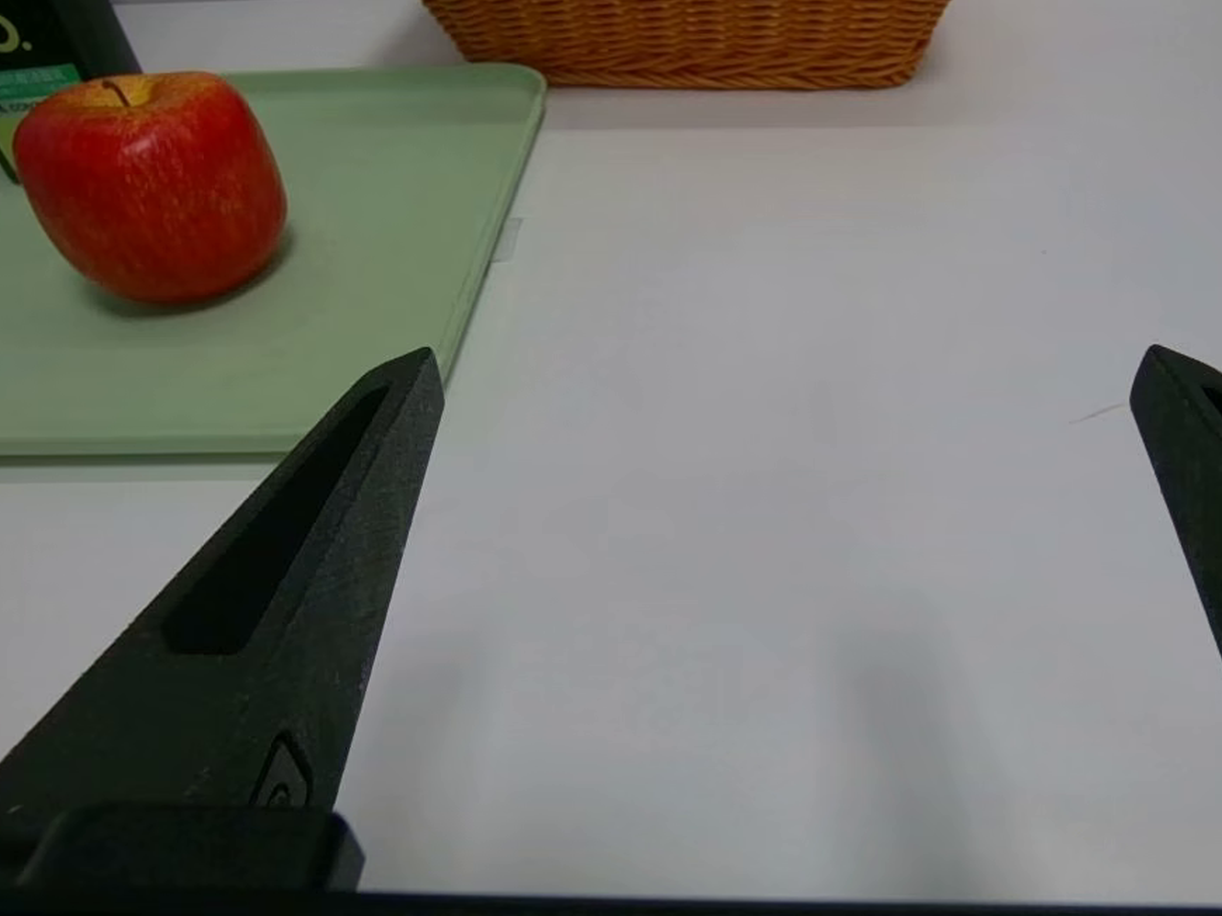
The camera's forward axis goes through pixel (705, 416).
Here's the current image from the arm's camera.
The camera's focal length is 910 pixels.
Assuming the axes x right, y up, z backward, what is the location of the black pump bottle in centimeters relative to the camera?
(-27.5, 15.6, -35.2)

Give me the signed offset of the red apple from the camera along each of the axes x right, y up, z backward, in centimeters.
(-17.3, 7.2, -28.4)

